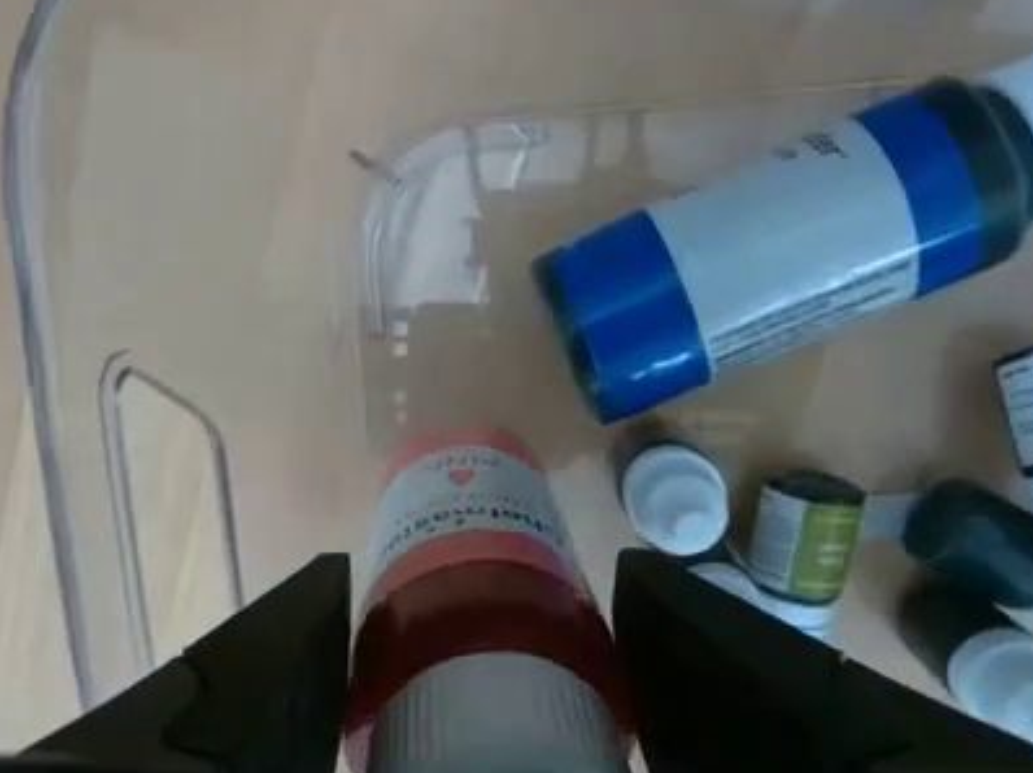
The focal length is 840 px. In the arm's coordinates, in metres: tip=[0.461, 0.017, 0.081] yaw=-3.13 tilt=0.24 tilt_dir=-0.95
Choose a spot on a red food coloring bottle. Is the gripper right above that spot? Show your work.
Red food coloring bottle: at (471, 652)
Where the gripper would land: (492, 596)
Gap right in the picture ≈ -0.001 m
Gap up in the picture ≈ 0.001 m
Picture right, in the arm's axes = (cos(yaw), sin(yaw)) = (cos(-3.13), sin(-3.13)) = (-1.000, -0.012)
Picture up, in the arm's axes = (-sin(yaw), cos(yaw)) = (0.012, -1.000)
Move = gap right × picture right + gap up × picture up = -0.001 × (-1.000, -0.012) + 0.001 × (0.012, -1.000) = (0.001, -0.001) m
Goal = tip + move = (0.461, 0.017) + (0.001, -0.001) = (0.462, 0.016) m
Distance to move = √(0.001² + (-0.001)²) = 0.001 m
Lined up (within 0.02 m)? 0.001 < 0.02, so yes
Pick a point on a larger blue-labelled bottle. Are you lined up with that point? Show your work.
Larger blue-labelled bottle: at (824, 219)
Where the gripper would land: (492, 596)
Gap right in the picture ≈ 0.053 m
Gap up in the picture ≈ 0.052 m
Picture right, in the arm's axes = (cos(yaw), sin(yaw)) = (cos(-3.13), sin(-3.13)) = (-1.000, -0.012)
Picture up, in the arm's axes = (-sin(yaw), cos(yaw)) = (0.012, -1.000)
Move = gap right × picture right + gap up × picture up = 0.053 × (-1.000, -0.012) + 0.052 × (0.012, -1.000) = (-0.052, -0.053) m
Goal = tip + move = (0.461, 0.017) + (-0.052, -0.053) = (0.409, -0.036) m
Distance to move = √((-0.052)² + (-0.053)²) = 0.074 m
Lined up (within 0.02 m)? 0.074 ≥ 0.02, so no
